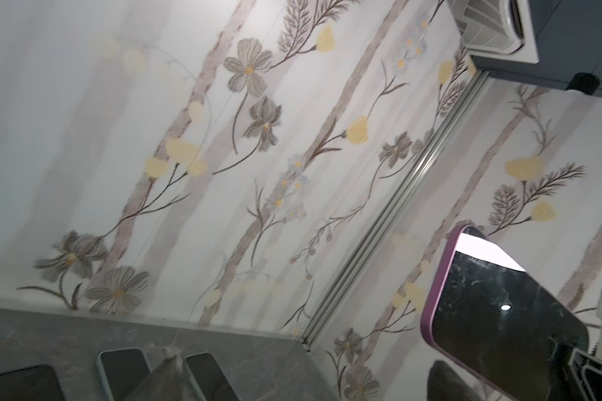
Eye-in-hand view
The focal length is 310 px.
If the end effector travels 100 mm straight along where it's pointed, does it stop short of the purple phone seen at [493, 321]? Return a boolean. false
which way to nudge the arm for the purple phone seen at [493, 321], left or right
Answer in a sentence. With respect to the fingers, the purple phone seen at [493, 321] is located on the right.
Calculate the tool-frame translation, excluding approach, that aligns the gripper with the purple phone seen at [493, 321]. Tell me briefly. The gripper should go 112 mm right and 55 mm down.
